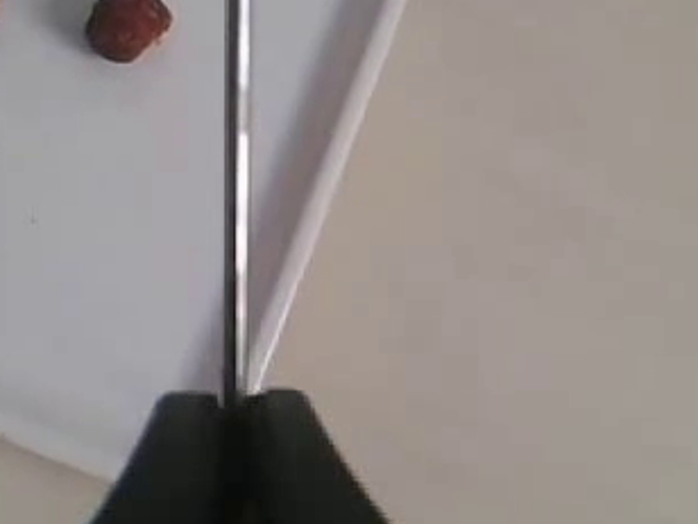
the point at (x=98, y=198) distance to camera (centimeters) = 32.8
real distance the point at (x=186, y=75) to the point at (x=495, y=357) (centimeters) = 12.6
distance between the point at (x=420, y=522) and the point at (x=196, y=522) (centimeters) = 24.7
range to the point at (x=196, y=522) (centimeters) = 9.0
